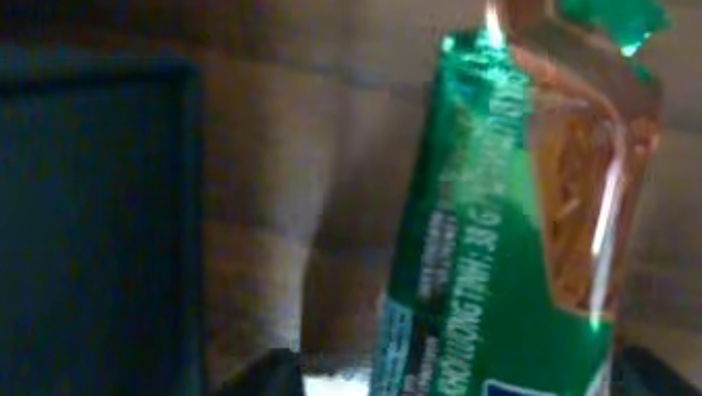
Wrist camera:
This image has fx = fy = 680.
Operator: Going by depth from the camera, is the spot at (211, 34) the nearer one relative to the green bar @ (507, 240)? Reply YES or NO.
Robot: NO
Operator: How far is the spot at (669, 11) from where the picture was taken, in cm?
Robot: 8.2 cm
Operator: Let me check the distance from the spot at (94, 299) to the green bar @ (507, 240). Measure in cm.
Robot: 5.0 cm
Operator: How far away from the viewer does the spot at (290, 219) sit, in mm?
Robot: 102 mm
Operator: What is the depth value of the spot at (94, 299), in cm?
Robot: 8.5 cm
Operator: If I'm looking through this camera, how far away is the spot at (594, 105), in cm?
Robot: 5.7 cm
